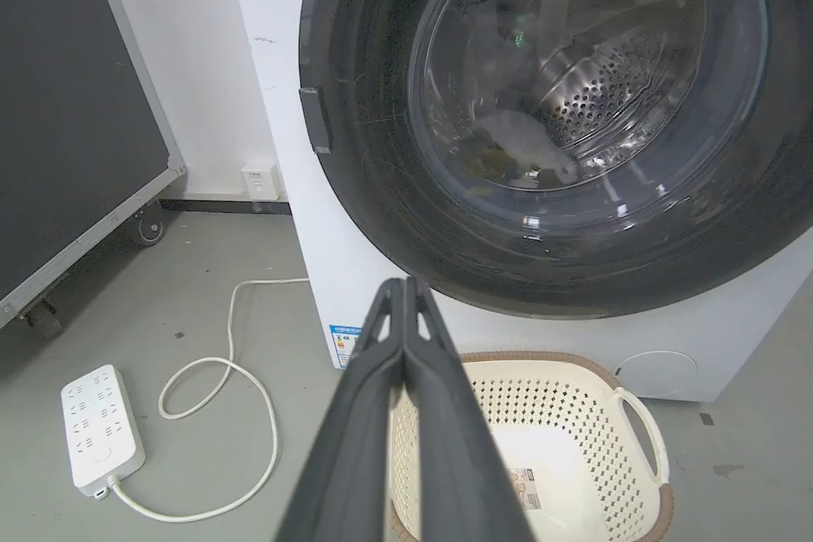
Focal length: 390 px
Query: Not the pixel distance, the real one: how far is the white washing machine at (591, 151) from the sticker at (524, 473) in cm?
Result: The distance is about 43.6 cm.
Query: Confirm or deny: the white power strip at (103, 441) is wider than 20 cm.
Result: No.
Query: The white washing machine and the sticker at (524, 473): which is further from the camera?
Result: The sticker is the farther one.
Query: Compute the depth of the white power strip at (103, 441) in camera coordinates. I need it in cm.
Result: Somewhere near 60.4 cm.
